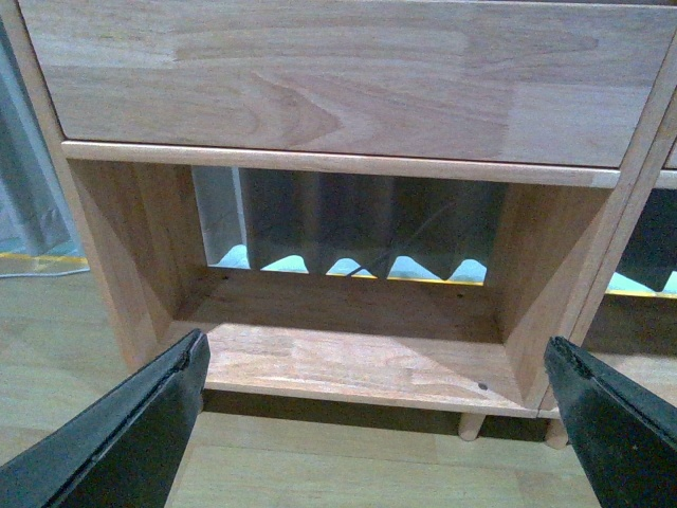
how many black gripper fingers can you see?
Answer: there are two black gripper fingers.
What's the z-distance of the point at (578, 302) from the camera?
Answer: 47.4 centimeters
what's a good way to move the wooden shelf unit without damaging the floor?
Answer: lift it, don't drag it
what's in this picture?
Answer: a light wooden shelf unit with an empty bottom compartment stands on a pale wood-look floor, with dark and greyish drapes behind it and two black gripper fingers in the foreground.
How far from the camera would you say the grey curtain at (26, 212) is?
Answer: 100.7 centimeters
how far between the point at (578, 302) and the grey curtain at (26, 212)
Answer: 116.3 centimeters
